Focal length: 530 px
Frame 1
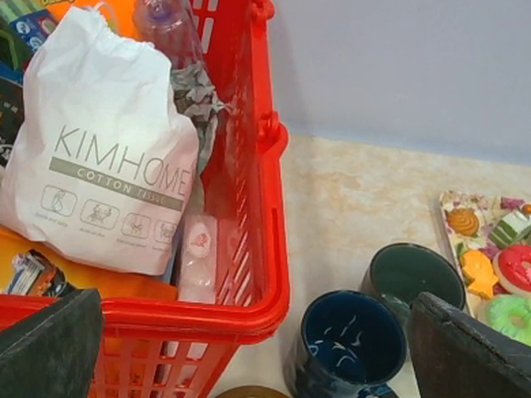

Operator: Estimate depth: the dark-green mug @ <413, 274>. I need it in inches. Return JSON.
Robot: {"answer_in": 20.3}
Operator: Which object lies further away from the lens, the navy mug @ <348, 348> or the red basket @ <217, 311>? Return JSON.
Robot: {"answer": "navy mug"}
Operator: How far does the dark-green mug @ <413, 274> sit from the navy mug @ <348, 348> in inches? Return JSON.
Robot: {"answer_in": 3.8}
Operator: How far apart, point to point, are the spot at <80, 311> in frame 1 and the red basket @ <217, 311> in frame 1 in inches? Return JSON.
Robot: {"answer_in": 4.5}
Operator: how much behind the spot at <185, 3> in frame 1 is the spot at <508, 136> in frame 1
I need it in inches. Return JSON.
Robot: {"answer_in": 10.8}
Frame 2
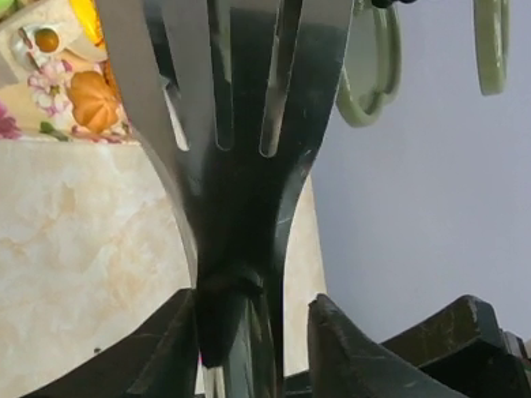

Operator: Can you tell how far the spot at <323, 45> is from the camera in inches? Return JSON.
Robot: {"answer_in": 4.1}
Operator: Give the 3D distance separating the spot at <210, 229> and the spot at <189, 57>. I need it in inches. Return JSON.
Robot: {"answer_in": 1.3}
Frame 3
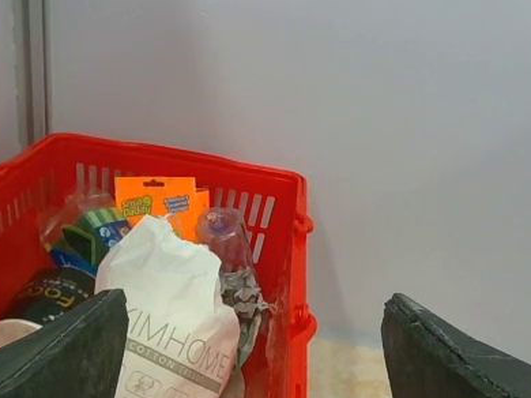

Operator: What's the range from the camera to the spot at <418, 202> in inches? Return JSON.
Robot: {"answer_in": 26.7}
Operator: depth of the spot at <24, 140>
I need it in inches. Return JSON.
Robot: {"answer_in": 26.1}
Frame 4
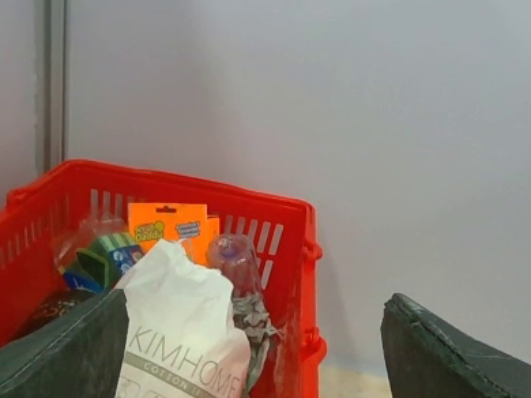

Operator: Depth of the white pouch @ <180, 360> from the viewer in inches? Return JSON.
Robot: {"answer_in": 15.5}
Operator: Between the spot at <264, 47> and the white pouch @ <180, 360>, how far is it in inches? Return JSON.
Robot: {"answer_in": 15.1}
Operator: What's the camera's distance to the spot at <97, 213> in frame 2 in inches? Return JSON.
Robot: {"answer_in": 14.9}
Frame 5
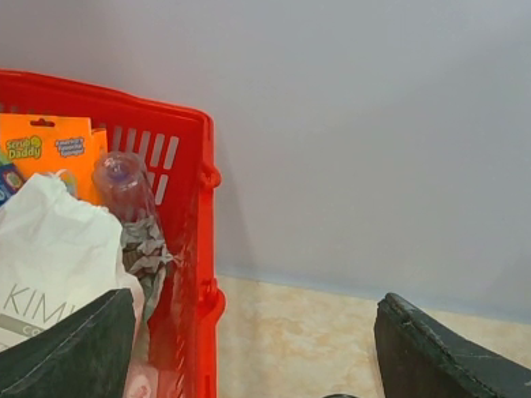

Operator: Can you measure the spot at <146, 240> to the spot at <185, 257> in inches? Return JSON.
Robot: {"answer_in": 3.1}
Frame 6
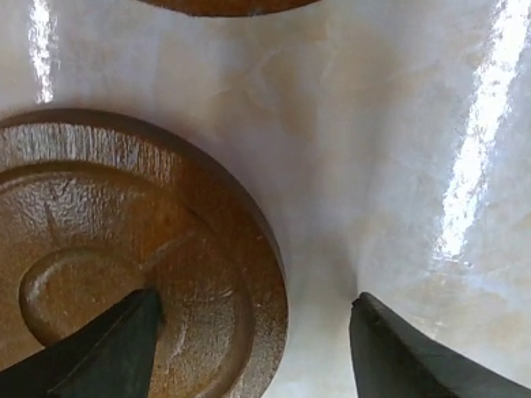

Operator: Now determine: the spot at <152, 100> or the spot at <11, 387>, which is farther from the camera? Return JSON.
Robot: {"answer": "spot at <152, 100>"}
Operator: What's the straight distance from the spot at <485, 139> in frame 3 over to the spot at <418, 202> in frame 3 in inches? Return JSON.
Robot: {"answer_in": 4.2}
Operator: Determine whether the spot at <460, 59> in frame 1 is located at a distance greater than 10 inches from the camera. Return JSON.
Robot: {"answer": true}
